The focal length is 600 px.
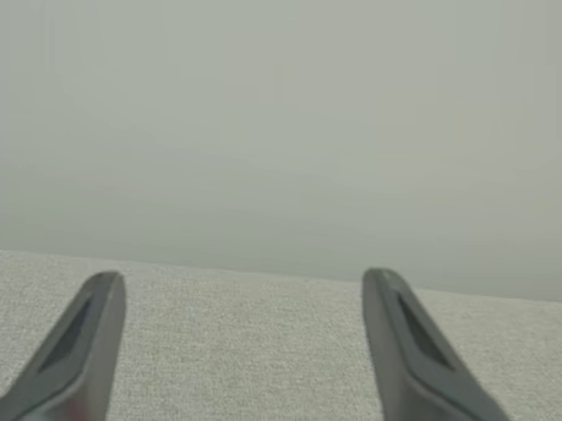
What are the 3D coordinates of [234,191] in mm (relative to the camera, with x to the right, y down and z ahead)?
(-51, -20, 647)

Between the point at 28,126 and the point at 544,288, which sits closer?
the point at 28,126

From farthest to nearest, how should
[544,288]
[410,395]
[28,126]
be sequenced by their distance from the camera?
[544,288] > [28,126] > [410,395]

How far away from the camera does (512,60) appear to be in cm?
62.5

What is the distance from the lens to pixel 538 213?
0.697 meters

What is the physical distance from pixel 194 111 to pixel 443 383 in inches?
21.70

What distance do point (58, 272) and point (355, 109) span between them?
353 mm

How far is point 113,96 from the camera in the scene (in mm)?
594

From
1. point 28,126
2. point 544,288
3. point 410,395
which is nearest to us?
point 410,395

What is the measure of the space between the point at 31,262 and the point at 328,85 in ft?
1.126

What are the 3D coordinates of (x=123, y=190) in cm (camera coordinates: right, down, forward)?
(-17.0, -2.2, 63.4)

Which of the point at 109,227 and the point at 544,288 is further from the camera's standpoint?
the point at 544,288

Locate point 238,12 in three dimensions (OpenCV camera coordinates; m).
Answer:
(-0.042, -0.187, 0.578)

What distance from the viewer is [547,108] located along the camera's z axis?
2.129 ft

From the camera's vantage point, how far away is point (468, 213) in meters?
0.687

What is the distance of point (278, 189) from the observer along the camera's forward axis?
0.652m

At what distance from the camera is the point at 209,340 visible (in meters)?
0.355

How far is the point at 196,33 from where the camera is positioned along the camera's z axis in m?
0.580

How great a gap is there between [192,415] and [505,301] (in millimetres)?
314

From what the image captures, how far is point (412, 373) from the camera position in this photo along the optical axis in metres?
0.086

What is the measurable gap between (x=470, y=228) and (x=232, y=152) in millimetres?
283

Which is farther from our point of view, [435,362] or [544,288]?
[544,288]

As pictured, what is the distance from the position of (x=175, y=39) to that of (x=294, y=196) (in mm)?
204
